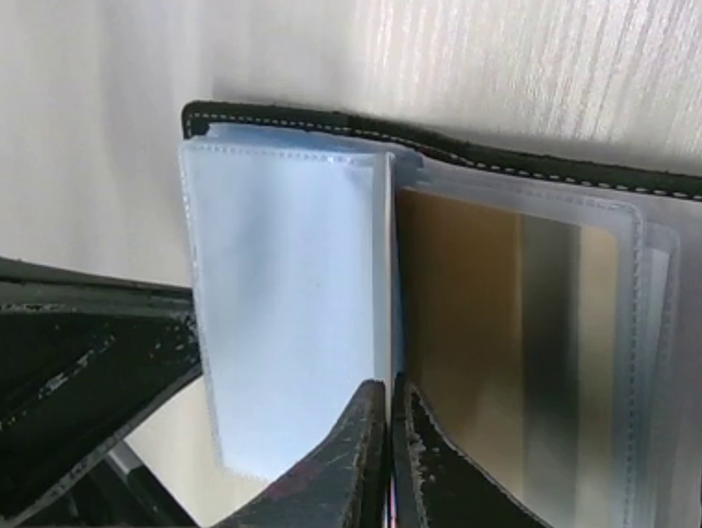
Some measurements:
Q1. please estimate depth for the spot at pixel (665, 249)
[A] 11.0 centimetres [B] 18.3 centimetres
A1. A

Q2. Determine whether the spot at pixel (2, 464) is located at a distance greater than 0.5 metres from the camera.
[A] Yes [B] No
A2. B

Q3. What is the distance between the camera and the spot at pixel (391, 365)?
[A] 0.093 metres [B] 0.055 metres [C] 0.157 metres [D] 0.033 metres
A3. C

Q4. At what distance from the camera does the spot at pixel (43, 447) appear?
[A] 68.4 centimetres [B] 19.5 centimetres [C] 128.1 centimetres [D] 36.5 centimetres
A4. B

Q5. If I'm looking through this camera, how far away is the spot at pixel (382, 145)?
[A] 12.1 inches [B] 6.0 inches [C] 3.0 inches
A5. B

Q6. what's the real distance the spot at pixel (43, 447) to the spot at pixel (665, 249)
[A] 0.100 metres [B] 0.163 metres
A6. B

